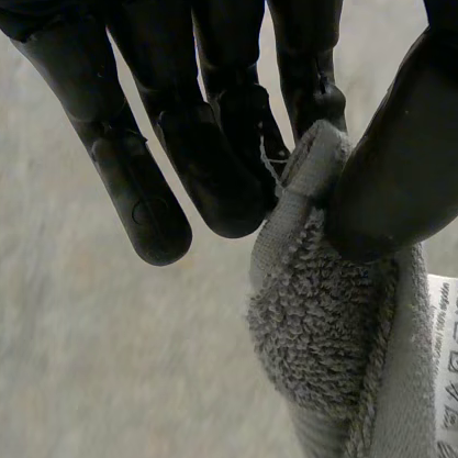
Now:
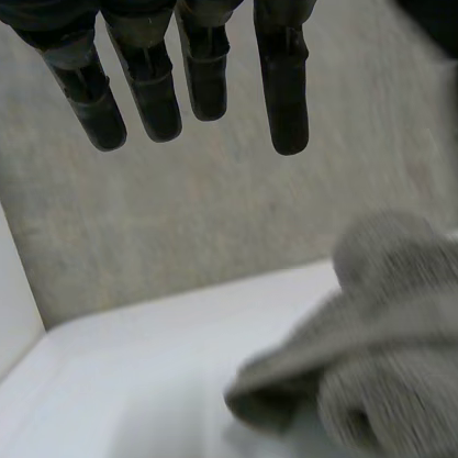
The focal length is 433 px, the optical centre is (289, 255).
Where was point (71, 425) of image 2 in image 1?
out of view
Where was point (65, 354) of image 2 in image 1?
out of view
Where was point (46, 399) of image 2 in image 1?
out of view
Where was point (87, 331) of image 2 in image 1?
out of view
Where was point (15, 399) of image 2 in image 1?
out of view
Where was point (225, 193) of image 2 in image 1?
[182, 452]
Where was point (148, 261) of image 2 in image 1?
out of view
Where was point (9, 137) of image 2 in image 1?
out of view
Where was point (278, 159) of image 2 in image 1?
[239, 420]
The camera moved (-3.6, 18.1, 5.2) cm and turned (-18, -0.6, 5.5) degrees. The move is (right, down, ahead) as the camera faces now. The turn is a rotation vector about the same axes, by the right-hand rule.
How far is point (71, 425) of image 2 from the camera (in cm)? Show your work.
In image 1: out of view, so can't triangulate
Depth ≈ 34.8 cm
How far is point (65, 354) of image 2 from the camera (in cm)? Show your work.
In image 1: out of view, so can't triangulate
Depth ≈ 50.3 cm
